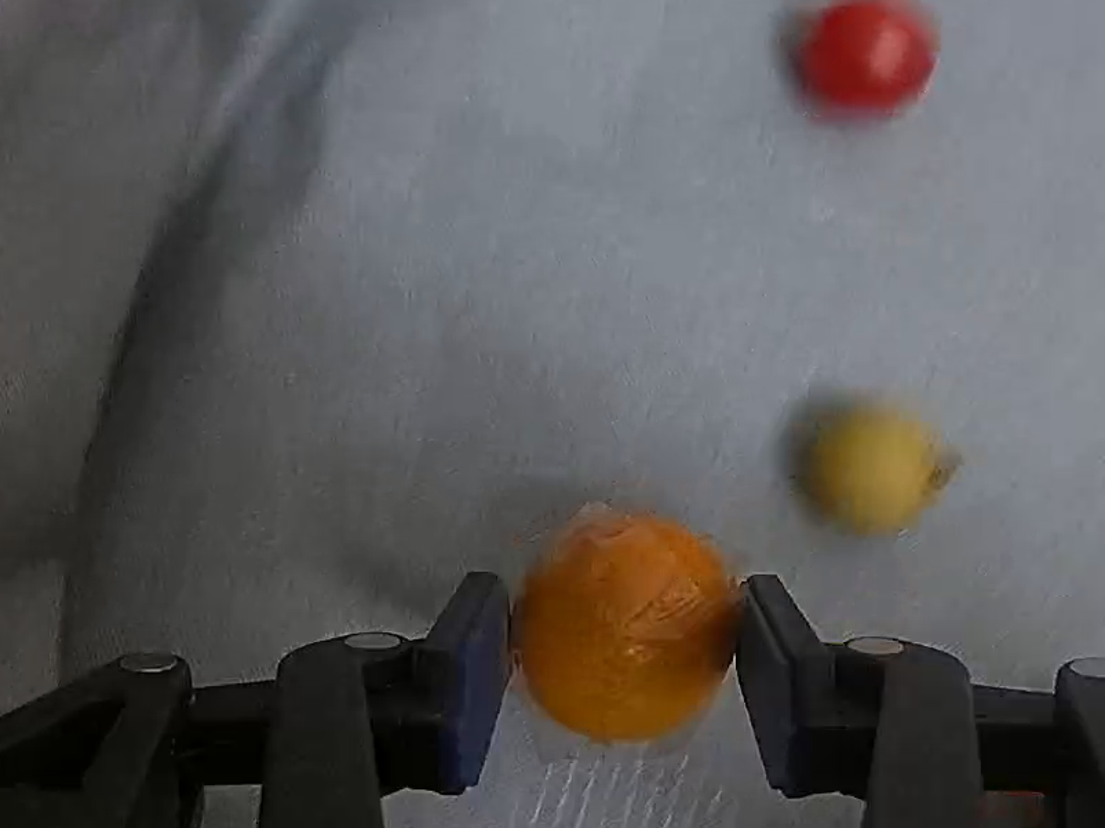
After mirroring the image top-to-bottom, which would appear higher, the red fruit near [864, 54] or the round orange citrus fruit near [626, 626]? the round orange citrus fruit
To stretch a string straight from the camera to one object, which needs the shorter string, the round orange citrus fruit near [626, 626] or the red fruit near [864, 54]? the round orange citrus fruit
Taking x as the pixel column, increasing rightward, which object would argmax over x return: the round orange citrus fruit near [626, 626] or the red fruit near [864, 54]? the red fruit
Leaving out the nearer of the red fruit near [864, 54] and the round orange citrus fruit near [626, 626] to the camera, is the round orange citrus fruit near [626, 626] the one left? no
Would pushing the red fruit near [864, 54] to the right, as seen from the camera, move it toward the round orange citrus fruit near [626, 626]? no
